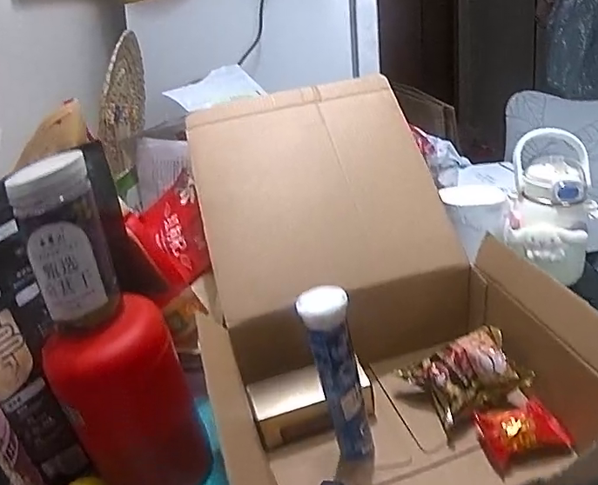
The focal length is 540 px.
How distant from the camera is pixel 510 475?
34.9 centimetres

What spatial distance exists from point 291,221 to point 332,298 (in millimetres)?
166

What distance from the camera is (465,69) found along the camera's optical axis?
3.724m

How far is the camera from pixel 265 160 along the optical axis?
531mm

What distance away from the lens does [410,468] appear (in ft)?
1.238

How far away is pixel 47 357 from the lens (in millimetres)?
350

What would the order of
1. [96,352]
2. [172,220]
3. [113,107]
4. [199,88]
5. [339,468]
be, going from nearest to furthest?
[96,352]
[339,468]
[172,220]
[113,107]
[199,88]

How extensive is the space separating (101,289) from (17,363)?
0.373 ft

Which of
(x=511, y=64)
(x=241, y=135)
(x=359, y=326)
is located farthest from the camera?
(x=511, y=64)

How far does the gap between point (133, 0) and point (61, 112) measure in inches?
27.43

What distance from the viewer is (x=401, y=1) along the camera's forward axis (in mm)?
3620

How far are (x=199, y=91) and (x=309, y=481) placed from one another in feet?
1.953

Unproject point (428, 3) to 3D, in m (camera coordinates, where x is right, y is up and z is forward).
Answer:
(0.824, 1.802, 3.603)

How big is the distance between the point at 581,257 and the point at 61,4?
0.951m

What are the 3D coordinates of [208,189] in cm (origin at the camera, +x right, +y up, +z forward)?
(-8.9, 5.3, 51.4)

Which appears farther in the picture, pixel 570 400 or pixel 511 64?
pixel 511 64

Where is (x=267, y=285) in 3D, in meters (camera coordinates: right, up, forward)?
(-0.027, -0.036, 0.465)

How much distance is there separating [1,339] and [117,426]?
0.128 m

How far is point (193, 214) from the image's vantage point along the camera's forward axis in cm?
60.9

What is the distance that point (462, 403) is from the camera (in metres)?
0.396

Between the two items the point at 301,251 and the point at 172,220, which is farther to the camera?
the point at 172,220

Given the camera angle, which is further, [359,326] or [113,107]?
[113,107]

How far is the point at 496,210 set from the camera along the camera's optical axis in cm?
56.3
